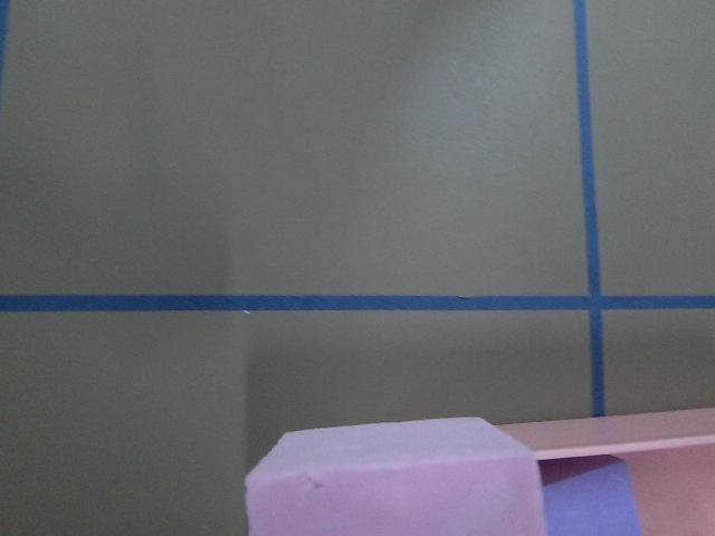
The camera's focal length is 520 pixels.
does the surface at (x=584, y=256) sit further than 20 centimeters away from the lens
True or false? true
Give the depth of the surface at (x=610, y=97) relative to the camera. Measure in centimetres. about 39.1 centimeters
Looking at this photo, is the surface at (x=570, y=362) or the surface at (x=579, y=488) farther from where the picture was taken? the surface at (x=570, y=362)
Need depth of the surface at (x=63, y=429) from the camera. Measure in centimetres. about 30.8 centimeters
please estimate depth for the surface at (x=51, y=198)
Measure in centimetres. about 31.9 centimeters
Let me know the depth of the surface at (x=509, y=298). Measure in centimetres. about 36.2 centimeters
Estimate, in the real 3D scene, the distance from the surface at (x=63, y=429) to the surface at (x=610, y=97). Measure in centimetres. about 43.9 centimeters
